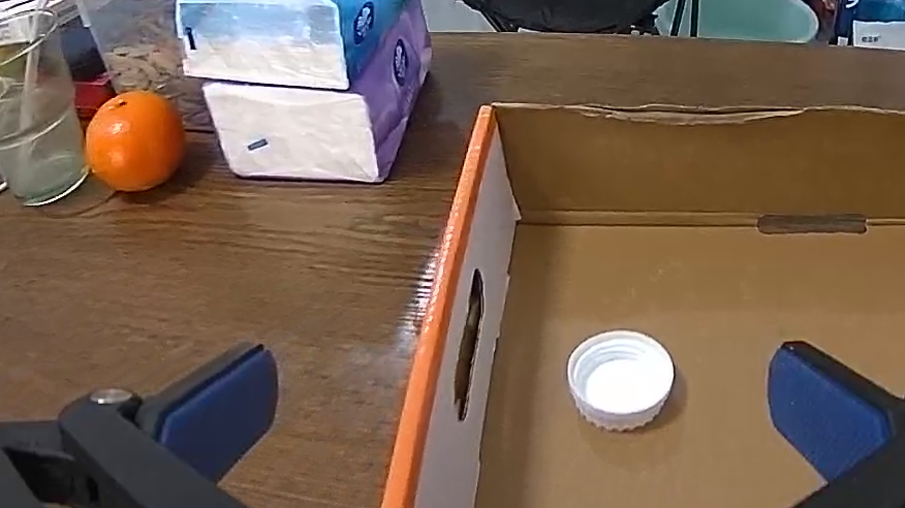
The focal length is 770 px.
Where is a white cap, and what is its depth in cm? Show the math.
Position in the image: (618, 372)
Edge pixels: (568, 380), (673, 380)
Span in pixels = 673 - 568 = 105 px
Actual span ~ 4.1 cm
Depth = focal length * actual span / span in pixels = 770 * 4.1 / 105 = 30.1 cm
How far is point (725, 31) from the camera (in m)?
1.896
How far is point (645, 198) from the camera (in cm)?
37.8
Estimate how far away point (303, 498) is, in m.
0.270
